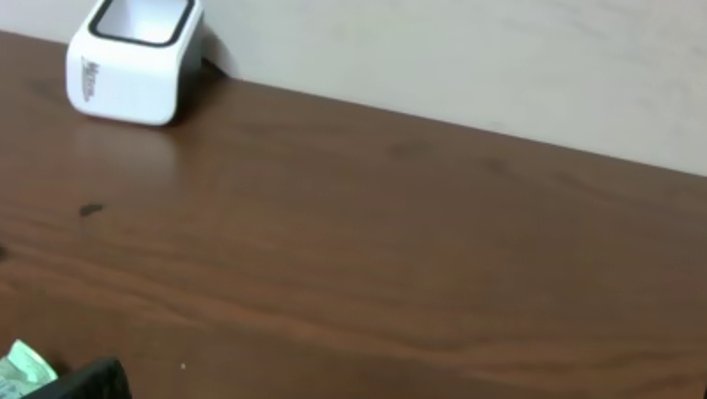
The range from the camera to pixel (402, 105) is 61.2cm.
The range from the camera to pixel (549, 240) is 44.7cm.
Between pixel (528, 394) and pixel (263, 75), the one that comes first in depth is pixel (528, 394).
Pixel (316, 69) appears at a camera distance of 60.5cm.
Looking through the camera, pixel (52, 263) is about 34.8cm away.
The z-distance from the camera to pixel (699, 73) is 55.1cm.
A string stretched from pixel (528, 394) to pixel (316, 69) would measure 40.6cm.
